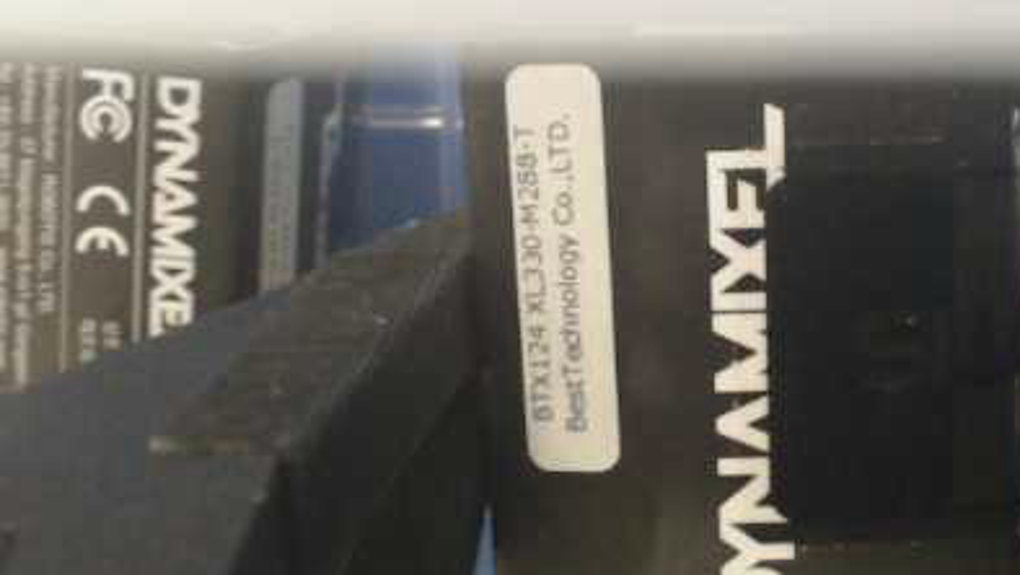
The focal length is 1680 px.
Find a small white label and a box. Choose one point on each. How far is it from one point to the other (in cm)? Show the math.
Small white label: pixel (563, 268), depth ≈ 13.5 cm
Box: pixel (757, 371), depth ≈ 13.5 cm
Difference across the image ≈ 1.8 cm
Depth difference = 13.5 - 13.5 = 0.0 cm
Distance = √(difference across the image² + depth difference²) = √(1.8² + 0.0²) = 1.8 cm
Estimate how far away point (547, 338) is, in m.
0.136
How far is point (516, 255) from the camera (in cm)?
13.5
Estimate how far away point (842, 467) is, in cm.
13.7
